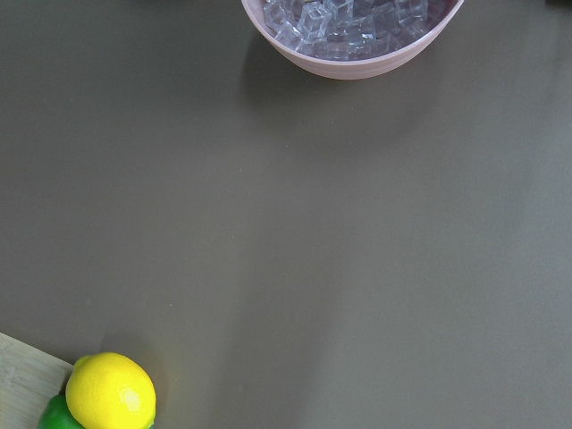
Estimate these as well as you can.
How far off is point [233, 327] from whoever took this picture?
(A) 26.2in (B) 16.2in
(B) 16.2in
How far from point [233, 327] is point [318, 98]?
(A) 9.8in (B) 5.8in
(A) 9.8in
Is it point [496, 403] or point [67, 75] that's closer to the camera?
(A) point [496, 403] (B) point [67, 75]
(A) point [496, 403]
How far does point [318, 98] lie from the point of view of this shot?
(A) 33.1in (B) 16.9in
(B) 16.9in
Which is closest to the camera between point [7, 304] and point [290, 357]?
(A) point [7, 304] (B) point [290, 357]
(B) point [290, 357]
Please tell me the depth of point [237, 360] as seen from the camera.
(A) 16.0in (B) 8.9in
(A) 16.0in
